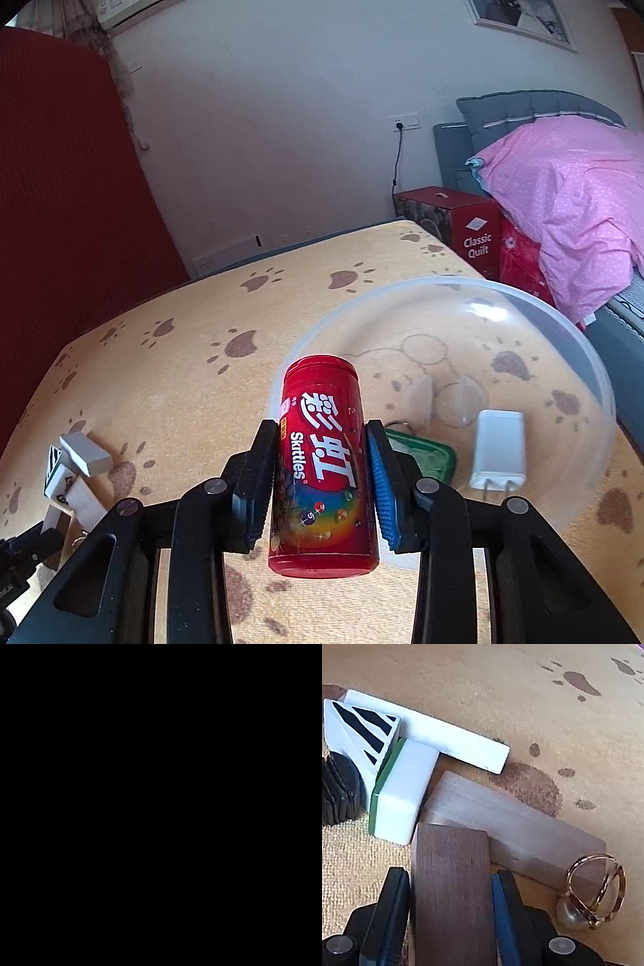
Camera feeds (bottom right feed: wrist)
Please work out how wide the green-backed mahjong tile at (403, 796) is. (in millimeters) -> 19
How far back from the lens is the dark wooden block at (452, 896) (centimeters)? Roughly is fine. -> 11
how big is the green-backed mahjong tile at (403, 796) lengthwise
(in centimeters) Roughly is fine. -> 4
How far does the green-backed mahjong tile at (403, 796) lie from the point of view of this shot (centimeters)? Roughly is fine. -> 13
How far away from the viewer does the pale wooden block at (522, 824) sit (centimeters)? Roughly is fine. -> 15
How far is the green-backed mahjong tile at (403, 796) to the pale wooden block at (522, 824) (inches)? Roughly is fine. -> 2
